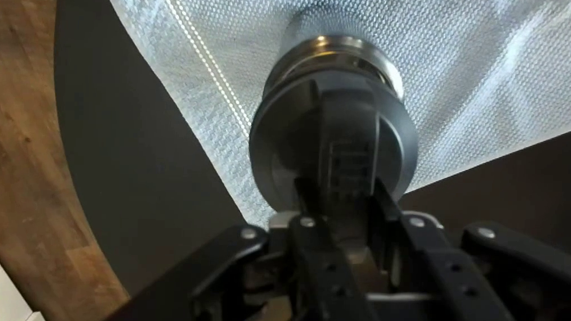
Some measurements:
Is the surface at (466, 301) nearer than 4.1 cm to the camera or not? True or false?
false
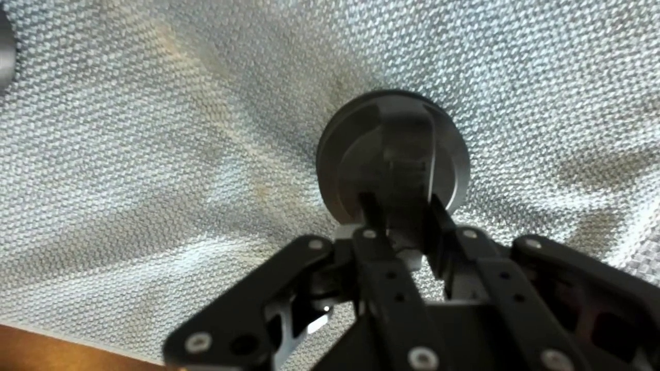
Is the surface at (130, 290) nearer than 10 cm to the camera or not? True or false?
false
